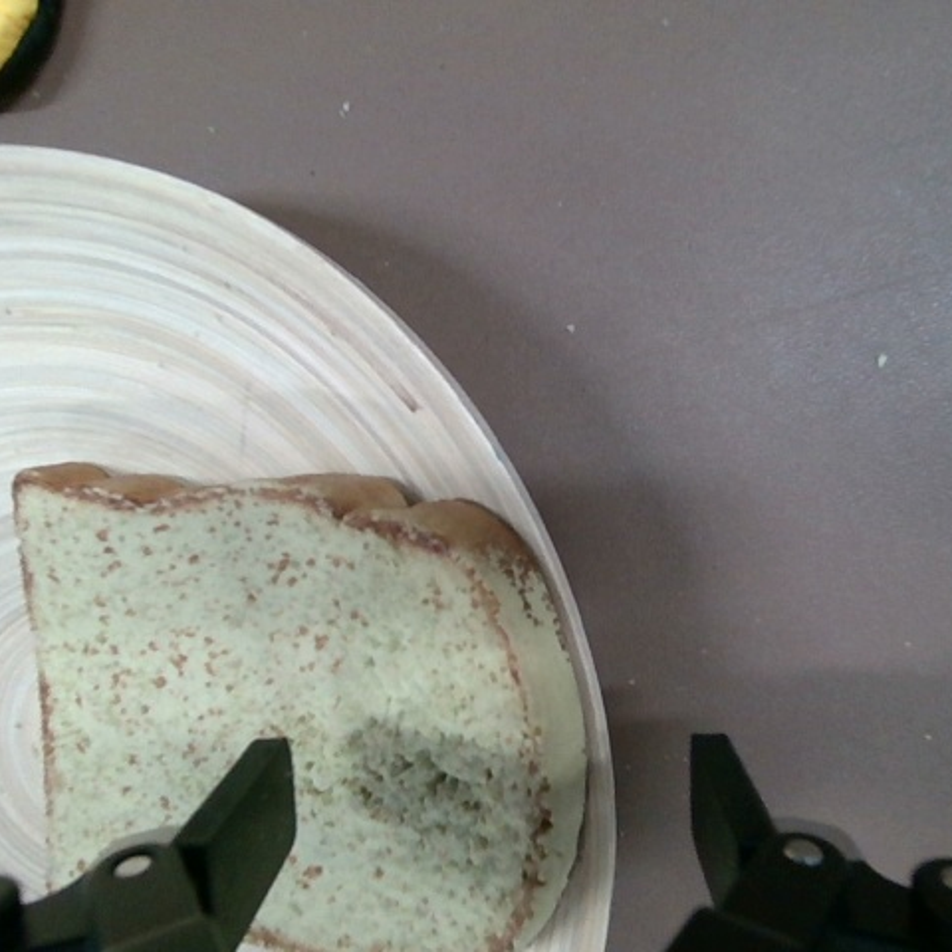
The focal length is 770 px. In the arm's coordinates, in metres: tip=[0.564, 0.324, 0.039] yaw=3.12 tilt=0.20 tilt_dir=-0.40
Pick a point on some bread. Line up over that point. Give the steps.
Bread: pixel (300, 695)
Spot straight below the gripper: (491, 758)
Error right in the picture ~ -0.042 m
Error up in the picture ~ 0.012 m
Picture right, in the arm's axes = (cos(yaw), sin(yaw)) = (cos(3.12), sin(3.12)) = (-1.000, 0.022)
Picture up, in the arm's axes = (-sin(yaw), cos(yaw)) = (-0.022, -1.000)
Move = error right * picture right + error up * picture up = -0.042 * (-1.000, 0.022) + 0.012 * (-0.022, -1.000) = (0.042, -0.013) m
Target = tip + move = (0.564, 0.324) + (0.042, -0.013) = (0.606, 0.311) m
Length of the move = sqrt(0.042**2 + (-0.013)**2) = 0.044 m
Lined up before the move (within 0.02 m)? 0.044 >= 0.02, so no
